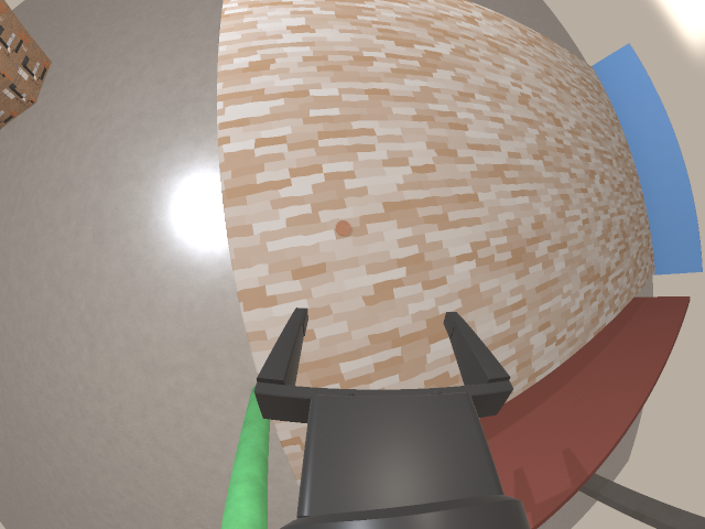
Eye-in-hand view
**quick q: the coin located at [343, 228] under 19cm from the cam?**
no

**I need to know which of pixel [264, 213] and pixel [177, 316] is farther from the camera.**
pixel [177, 316]

**Tell me the distance from the viewpoint to pixel [306, 192]. [centimeters] Number only.**
37.6

**Does pixel [556, 257] appear closer to the camera than pixel [310, 150] in this picture?**
no

**How far is pixel [177, 316] from the coin located at [343, 228]? [centimeters] Number only.**
97.1

**Is pixel [246, 360] less than 200cm away from where the picture was taken?**
yes

